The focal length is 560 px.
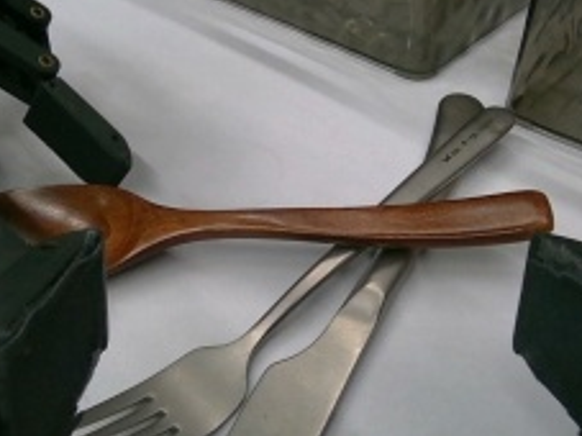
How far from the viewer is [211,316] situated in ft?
0.538

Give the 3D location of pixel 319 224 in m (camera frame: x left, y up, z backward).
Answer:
(-0.008, -0.002, -0.166)

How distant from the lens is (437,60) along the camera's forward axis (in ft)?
0.780

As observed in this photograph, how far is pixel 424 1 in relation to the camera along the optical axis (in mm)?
217

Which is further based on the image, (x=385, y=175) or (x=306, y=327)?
(x=385, y=175)

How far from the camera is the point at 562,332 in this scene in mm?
82

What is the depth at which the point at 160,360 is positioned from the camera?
15.5cm

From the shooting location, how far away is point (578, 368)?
80 mm

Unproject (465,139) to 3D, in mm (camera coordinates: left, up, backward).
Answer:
(-61, 27, -199)

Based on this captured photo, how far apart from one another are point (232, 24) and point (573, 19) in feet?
0.539

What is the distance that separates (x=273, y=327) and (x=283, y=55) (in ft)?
0.493

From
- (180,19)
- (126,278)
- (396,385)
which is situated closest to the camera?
(396,385)

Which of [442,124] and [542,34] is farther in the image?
[442,124]

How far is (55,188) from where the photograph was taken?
0.180 m

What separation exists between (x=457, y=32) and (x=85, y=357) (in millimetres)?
211

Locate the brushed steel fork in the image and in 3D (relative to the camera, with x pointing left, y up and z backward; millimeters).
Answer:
(226, 378), at (17, -43, -149)

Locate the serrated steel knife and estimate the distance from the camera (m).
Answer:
[308, 393], 0.144 m

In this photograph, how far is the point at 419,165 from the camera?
0.673ft
